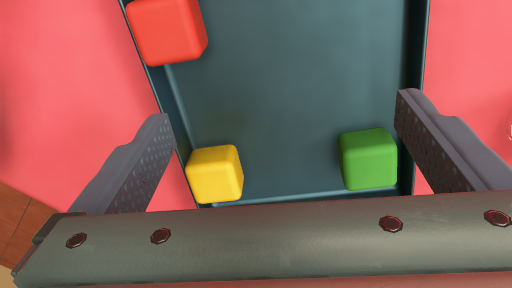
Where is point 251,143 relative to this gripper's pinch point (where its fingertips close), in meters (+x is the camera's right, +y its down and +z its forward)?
(-0.015, 0.012, 0.113)

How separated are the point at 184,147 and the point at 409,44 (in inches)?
7.15

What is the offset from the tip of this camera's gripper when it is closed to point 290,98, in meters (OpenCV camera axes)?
(0.015, -0.023, 0.089)

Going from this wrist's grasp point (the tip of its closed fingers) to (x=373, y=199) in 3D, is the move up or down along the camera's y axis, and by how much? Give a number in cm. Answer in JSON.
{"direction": "down", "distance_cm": 2.5}

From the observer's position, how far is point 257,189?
11.92 inches

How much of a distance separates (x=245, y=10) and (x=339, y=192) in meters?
0.18

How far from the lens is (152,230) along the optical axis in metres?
0.08

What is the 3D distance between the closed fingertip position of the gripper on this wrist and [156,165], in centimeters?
6.3

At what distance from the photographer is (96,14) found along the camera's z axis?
22.9cm

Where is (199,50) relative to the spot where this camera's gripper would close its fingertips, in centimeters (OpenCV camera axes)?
(-4.7, -4.6, 4.1)

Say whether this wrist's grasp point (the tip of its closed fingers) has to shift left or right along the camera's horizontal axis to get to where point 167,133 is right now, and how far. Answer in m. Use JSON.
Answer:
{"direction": "left", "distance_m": 0.056}

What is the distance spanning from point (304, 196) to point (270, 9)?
16.6cm

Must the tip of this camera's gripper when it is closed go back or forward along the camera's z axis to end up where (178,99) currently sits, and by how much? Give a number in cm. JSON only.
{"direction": "forward", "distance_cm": 9.4}

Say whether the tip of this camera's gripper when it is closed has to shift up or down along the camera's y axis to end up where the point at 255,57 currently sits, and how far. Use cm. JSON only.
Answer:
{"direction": "up", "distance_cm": 5.0}

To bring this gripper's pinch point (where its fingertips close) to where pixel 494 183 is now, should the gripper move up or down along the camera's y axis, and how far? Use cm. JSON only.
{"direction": "down", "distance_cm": 2.3}

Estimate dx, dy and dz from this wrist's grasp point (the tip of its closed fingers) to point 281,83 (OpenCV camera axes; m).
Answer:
(0.008, -0.033, 0.082)

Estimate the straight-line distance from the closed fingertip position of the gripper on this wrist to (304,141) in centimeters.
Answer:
11.3

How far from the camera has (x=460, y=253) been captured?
6.0 cm

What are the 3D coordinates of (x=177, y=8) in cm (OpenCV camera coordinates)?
(-4.5, -7.8, 18.9)

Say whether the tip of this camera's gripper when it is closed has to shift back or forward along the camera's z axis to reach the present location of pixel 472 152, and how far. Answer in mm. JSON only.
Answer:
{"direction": "back", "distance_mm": 59}
